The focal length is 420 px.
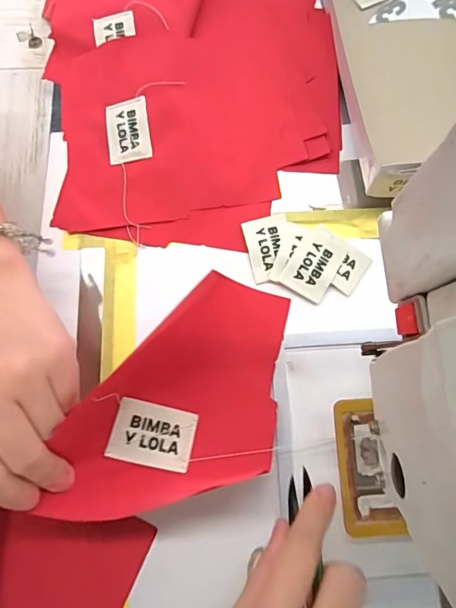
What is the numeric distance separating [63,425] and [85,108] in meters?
0.247

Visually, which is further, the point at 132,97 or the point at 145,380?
the point at 132,97

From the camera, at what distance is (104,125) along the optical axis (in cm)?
33.4

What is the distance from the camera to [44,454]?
22.1 cm

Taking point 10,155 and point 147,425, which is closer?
point 147,425

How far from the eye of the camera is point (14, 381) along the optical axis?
0.671ft

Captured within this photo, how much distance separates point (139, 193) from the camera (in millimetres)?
325

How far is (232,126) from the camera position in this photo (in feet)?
1.069

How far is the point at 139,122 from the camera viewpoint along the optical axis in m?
0.324

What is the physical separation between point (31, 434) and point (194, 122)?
241mm

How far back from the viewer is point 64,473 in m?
0.248

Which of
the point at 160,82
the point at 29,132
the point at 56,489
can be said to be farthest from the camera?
the point at 29,132

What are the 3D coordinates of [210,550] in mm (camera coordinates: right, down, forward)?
(-10, 158, 291)

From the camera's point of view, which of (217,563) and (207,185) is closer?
(217,563)

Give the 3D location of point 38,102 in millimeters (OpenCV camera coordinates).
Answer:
(-167, -178, 369)

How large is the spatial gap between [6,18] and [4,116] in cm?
10.4

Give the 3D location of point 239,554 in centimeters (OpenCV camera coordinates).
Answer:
(0.8, 16.0, 28.9)

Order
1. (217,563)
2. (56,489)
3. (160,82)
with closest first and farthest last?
(56,489)
(217,563)
(160,82)

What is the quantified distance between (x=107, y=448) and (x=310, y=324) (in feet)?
0.515

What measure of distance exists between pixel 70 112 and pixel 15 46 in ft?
0.369

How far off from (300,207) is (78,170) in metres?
0.180

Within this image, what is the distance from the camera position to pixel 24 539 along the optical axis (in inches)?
11.70

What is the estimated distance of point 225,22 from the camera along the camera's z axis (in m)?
0.343
